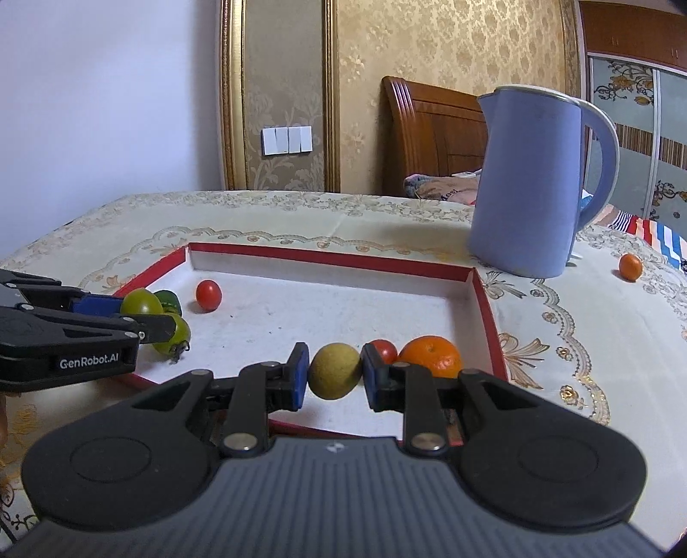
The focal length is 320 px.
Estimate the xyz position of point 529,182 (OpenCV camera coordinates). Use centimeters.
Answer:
(22.8, -10.4, 31.3)

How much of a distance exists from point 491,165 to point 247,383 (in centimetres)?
38.9

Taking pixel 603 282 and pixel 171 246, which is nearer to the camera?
pixel 603 282

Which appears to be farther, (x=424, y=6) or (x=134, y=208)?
(x=424, y=6)

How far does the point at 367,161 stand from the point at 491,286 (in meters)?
1.006

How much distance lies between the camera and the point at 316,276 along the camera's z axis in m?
0.324

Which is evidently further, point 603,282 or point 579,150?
point 603,282

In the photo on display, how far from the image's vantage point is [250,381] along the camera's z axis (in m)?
0.085

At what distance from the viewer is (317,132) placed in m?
1.039

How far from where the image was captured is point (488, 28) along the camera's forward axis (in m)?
1.241

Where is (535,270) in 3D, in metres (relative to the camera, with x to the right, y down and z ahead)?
(0.248, -0.002, 0.339)

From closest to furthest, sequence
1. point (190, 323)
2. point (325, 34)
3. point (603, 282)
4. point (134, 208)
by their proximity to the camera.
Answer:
point (190, 323)
point (603, 282)
point (134, 208)
point (325, 34)

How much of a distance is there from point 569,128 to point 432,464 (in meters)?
0.395

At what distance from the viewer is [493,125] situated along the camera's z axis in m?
0.338

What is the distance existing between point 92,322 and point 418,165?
4.029 feet

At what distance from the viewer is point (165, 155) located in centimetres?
89.3

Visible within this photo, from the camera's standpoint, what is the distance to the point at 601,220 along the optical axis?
4.384ft

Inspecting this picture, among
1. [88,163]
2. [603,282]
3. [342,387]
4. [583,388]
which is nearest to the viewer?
[342,387]

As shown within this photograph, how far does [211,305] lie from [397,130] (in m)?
1.078

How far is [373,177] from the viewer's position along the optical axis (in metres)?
1.259

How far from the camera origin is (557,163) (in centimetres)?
29.0

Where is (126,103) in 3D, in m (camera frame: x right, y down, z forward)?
(-0.656, -0.532, 0.750)

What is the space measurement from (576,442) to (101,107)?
1.162 meters
